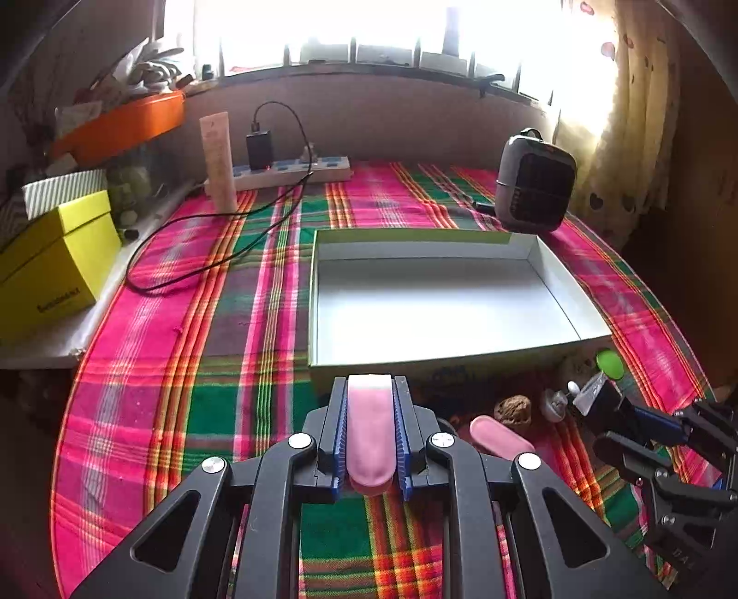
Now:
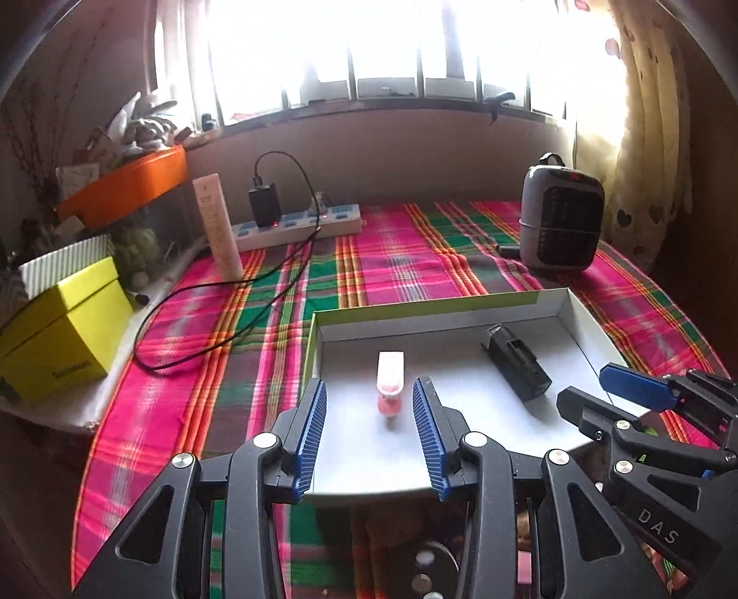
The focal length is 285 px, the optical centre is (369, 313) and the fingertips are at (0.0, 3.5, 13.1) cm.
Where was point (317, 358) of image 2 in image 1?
[317, 270]
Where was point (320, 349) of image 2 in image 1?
[317, 265]
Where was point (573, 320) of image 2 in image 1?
[541, 263]
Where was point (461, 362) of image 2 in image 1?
[441, 283]
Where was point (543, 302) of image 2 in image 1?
[514, 244]
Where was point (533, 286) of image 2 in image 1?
[505, 232]
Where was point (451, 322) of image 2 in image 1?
[434, 251]
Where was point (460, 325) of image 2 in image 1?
[441, 254]
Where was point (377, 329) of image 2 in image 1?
[370, 251]
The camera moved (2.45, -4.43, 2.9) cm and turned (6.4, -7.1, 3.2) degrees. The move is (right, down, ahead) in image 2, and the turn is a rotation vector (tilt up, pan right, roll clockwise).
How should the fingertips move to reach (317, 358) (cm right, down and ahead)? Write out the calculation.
Same point in image 1: (317, 270)
Lens distortion: small
With the camera's turn undone = (317, 270) rotated by (-6.4, 7.1, -3.2) degrees = (352, 304)
Parallax in y = 304 − 358 = -54 px
Pixels from centre = 304 − 313 = -9 px
Depth = (focal length × move down − pixels from centre × move ahead) / parallax = (285 × (-4.43) − (-9) × 2.9) / (-54) = (-1262.55 − (-26.1)) / (-54) = -1236.45 / (-54) = 22.9 cm
Right of the camera = (x − centre x) × depth / focal length = (317 − 369) × 22.9 / 285 = -4.2 cm
Down from the camera = (y − centre y) × depth / focal length = (358 − 313) × 22.9 / 285 = 3.6 cm
Offset = (right, down, depth) − fingertips = (-4.2, 3.6, 22.9) − (0.0, 3.5, 13.1) = (-4.2, 0.1, 9.8) cm
If I closed now, would that point be between the fingertips? no
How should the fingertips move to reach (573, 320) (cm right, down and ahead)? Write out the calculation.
Same point in image 1: (541, 263)
Lens distortion: too large to triangulate
Estimated depth ≈ 22.0 cm
Right of the camera ≈ 19.4 cm
Down from the camera ≈ 0.7 cm
Offset = (right, down, depth) − fingertips = (19.4, 0.7, 22.0) − (0.0, 3.5, 13.1) = (19.4, -2.8, 8.9) cm
If I closed now, would that point be between the fingertips? no
